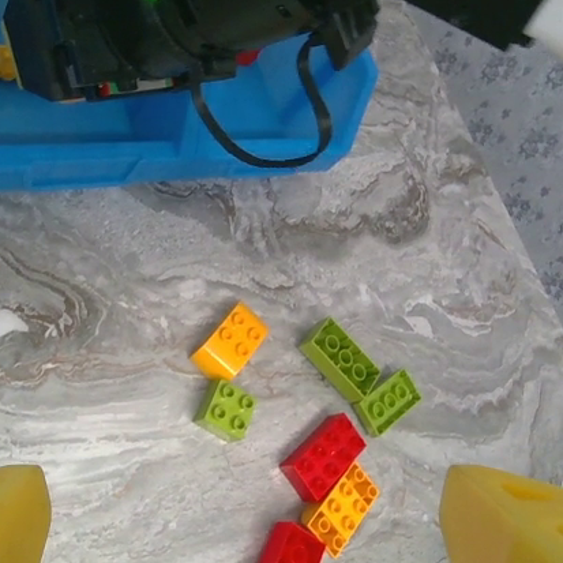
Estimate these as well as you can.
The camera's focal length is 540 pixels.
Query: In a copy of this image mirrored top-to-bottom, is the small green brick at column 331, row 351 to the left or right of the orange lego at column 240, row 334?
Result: right
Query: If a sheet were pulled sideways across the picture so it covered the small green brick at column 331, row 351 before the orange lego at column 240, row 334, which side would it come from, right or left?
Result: right
